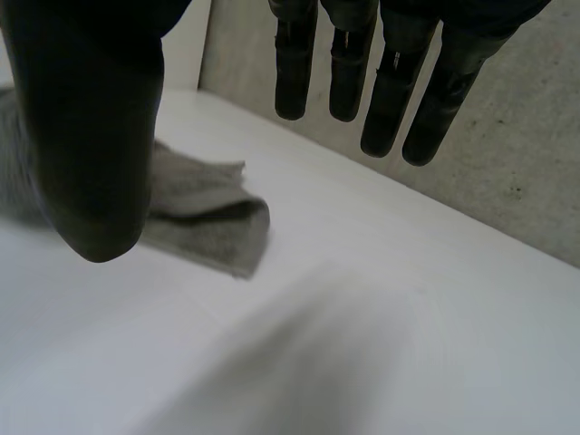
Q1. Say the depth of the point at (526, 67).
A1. 55.2 cm

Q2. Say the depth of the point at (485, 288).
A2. 41.8 cm

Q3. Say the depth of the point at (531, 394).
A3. 27.9 cm

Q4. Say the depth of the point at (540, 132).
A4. 56.2 cm

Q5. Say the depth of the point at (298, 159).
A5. 64.5 cm

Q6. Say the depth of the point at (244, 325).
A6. 25.7 cm

